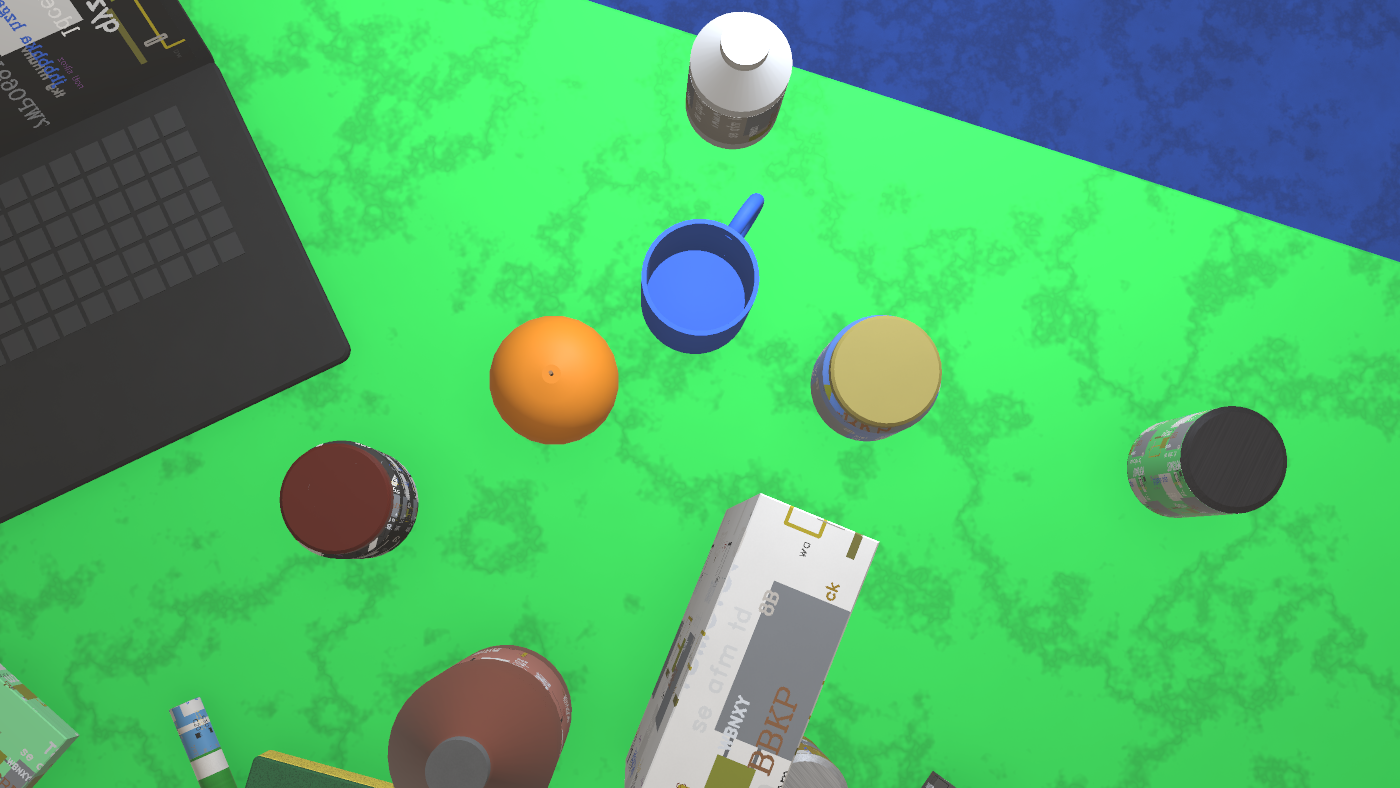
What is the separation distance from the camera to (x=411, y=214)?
115.3cm

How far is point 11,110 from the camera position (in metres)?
1.107

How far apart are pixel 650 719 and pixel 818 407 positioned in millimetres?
247

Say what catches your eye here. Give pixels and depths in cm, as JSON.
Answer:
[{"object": "mug", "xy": [701, 281], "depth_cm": 115.2}, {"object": "can", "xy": [1208, 463], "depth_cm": 103.4}]

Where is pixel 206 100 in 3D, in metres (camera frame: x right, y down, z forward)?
(-0.332, -0.197, 1.143)

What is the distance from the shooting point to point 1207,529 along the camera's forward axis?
1154mm

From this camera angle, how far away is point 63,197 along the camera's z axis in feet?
3.717

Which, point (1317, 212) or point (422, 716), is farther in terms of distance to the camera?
point (1317, 212)

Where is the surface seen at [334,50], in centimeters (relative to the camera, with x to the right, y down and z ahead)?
(-25.0, -23.5, 116.2)

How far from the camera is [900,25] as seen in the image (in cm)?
207.0

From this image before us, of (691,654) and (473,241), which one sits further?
(473,241)

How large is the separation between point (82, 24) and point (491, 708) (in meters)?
0.531

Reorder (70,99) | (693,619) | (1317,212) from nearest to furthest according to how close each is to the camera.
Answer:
(693,619), (70,99), (1317,212)

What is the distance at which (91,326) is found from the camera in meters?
1.126

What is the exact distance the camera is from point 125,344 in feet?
3.692

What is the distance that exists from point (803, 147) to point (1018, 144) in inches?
5.86

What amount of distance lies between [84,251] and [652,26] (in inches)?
16.15

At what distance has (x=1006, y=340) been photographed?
1161 mm
